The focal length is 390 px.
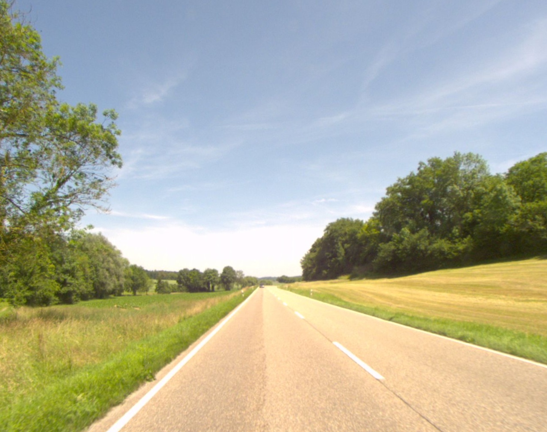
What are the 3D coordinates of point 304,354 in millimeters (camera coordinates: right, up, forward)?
(761, -3374, 9013)

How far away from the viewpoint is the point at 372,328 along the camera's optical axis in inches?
572

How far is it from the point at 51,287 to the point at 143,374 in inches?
3080

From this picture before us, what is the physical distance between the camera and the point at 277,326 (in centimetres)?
1541

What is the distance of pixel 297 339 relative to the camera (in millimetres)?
11534

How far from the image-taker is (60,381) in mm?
8696

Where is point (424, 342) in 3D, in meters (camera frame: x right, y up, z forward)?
(4.52, -3.81, 11.29)

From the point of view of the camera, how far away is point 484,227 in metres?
72.7

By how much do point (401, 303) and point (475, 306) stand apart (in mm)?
6874

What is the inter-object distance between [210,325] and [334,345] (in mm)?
6389

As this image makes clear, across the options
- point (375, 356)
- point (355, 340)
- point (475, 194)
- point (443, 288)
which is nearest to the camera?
point (375, 356)

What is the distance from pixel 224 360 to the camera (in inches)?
332

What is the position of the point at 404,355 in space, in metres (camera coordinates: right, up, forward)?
(3.14, -3.36, 9.01)

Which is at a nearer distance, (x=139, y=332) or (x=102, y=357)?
(x=102, y=357)

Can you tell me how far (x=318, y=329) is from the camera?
14104 millimetres

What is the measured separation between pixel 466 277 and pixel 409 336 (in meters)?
40.8

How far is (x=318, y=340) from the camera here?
11241mm

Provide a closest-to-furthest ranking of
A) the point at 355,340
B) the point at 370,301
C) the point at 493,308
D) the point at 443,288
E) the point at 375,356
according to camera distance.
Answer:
the point at 375,356, the point at 355,340, the point at 493,308, the point at 370,301, the point at 443,288

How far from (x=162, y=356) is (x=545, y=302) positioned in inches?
1011

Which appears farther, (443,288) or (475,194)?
(475,194)

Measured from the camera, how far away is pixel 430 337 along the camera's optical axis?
485 inches

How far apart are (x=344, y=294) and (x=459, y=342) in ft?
123

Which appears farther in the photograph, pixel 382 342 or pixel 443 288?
pixel 443 288
